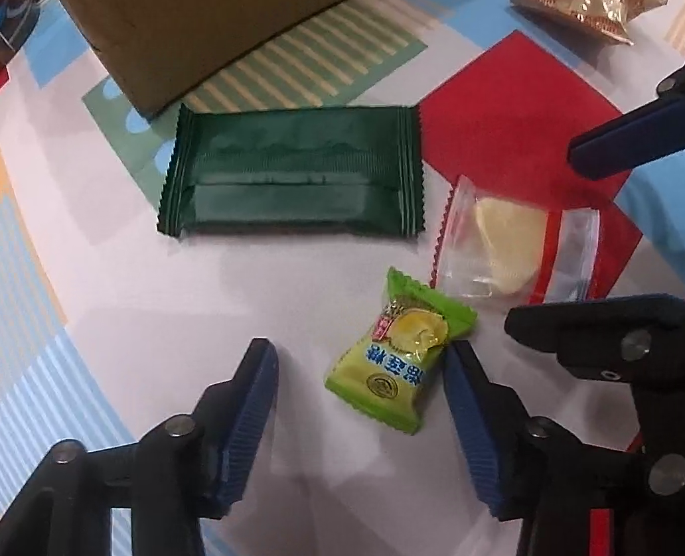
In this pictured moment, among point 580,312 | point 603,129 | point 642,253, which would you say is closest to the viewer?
point 580,312

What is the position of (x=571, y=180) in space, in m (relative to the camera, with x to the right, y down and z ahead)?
(0.091, -0.038, 0.141)

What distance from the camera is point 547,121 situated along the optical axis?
0.148 meters

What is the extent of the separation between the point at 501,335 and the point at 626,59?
0.173 meters

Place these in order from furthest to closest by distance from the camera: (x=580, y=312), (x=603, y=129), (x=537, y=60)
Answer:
(x=537, y=60) → (x=603, y=129) → (x=580, y=312)

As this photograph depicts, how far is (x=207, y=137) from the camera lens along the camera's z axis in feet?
0.453

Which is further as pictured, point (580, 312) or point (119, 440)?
point (119, 440)

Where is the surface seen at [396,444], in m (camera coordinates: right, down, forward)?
(0.017, 0.053, 0.122)

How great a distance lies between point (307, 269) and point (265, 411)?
0.160 feet

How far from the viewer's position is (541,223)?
0.407 ft

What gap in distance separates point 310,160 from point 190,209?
0.045 metres

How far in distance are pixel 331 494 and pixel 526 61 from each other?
19.6 cm

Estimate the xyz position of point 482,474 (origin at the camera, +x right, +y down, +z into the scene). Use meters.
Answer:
(0.031, 0.044, 0.080)

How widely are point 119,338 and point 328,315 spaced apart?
0.077 meters

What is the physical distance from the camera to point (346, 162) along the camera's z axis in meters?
0.136

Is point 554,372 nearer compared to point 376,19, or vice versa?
point 554,372

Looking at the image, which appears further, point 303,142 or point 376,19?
point 376,19

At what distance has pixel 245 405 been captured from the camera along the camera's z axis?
9.2 cm

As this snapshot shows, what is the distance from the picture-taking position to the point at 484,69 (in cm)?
15.5

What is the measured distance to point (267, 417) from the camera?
4.91 inches

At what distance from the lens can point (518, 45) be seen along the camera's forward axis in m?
0.160

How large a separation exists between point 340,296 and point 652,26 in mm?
262

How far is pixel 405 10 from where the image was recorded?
16.6 centimetres
